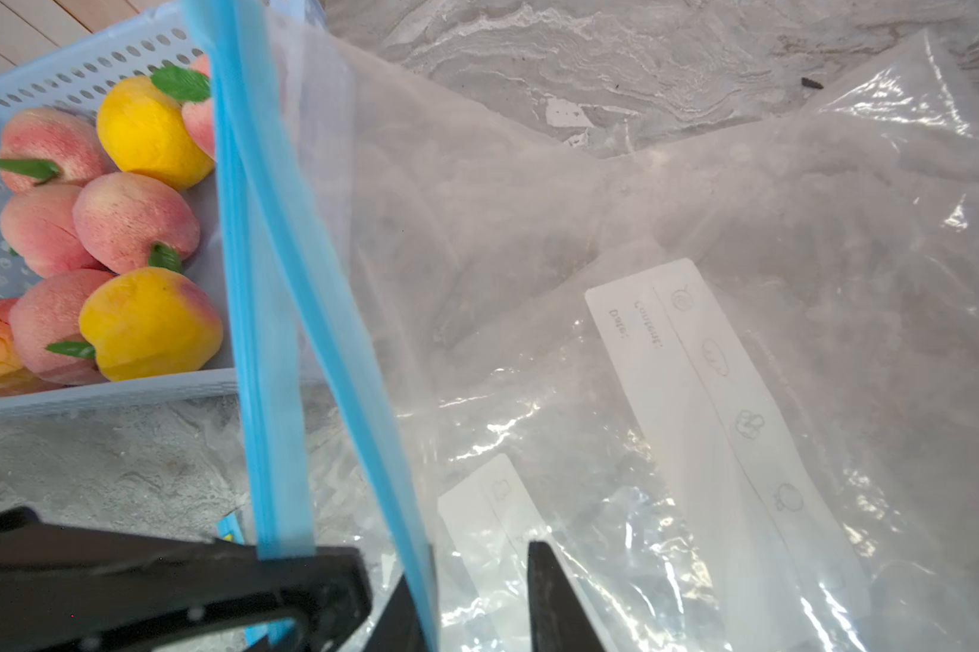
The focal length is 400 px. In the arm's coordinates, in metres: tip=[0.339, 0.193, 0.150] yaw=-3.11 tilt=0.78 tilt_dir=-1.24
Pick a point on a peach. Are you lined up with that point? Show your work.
Peach: pixel (130, 214)
Spot straight below the gripper: (557, 505)
Offset right in the image: about -0.279 m
Offset up in the image: about 0.173 m
Image right, in the arm's axes = (cos(yaw), sin(yaw)) = (cos(-3.11), sin(-3.11)) = (-1.000, -0.032)
Image up, in the arm's axes = (-sin(yaw), cos(yaw)) = (0.032, -1.000)
Move = offset right * image right + offset up * image up = -0.279 * (-1.000, -0.032) + 0.173 * (0.032, -1.000) = (0.285, -0.164) m
New position = tip + move = (0.339, 0.193) + (0.285, -0.164) = (0.624, 0.029) m
Length of the move = sqrt(0.285^2 + (-0.164)^2) = 0.329 m
Lined up (within 0.02 m)? 0.329 >= 0.02, so no
